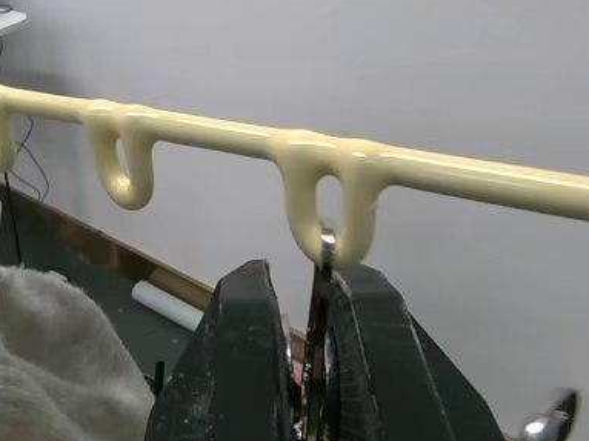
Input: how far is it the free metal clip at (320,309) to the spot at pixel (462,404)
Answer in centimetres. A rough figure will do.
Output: About 3 centimeters.
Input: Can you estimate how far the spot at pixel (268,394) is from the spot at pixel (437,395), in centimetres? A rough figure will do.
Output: About 2 centimeters.
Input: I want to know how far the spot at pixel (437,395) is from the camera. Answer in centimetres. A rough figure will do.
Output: About 7 centimeters.
